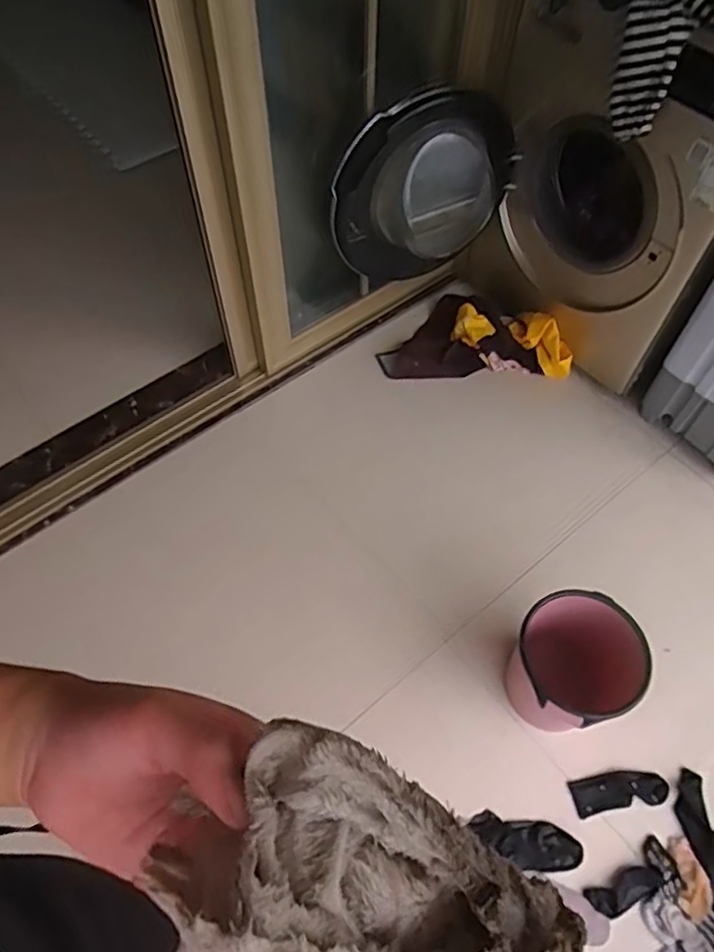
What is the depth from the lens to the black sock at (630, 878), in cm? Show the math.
Opposite edges: (596, 910), (667, 852)
Real span across the line of sight ≈ 16.5 cm
Span in pixels = sqrt((667 - 596)^2 + (910 - 852)^2) = 92 px
Focal length ≈ 640 px
Distance = focal length * real span / span in pixels = 640 * 16.5 / 92 = 114.8 cm
